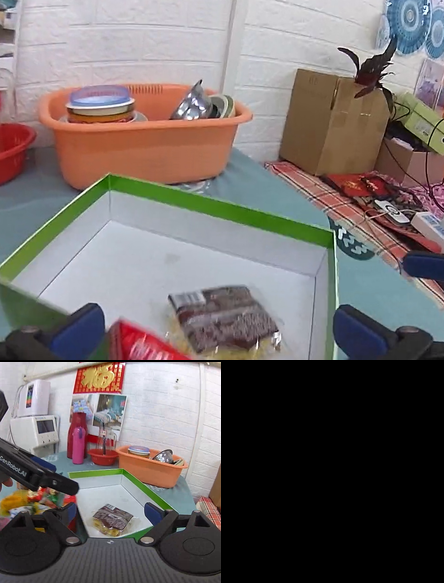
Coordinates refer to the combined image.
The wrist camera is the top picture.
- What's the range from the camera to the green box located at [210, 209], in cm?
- About 40.1 cm.
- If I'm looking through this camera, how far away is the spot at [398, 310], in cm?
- About 36.1 cm.
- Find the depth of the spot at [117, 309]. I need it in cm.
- About 31.6 cm.
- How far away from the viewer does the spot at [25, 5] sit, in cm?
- About 50.9 cm.
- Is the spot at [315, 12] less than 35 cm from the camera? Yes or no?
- No.
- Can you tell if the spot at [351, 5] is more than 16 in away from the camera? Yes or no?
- Yes.
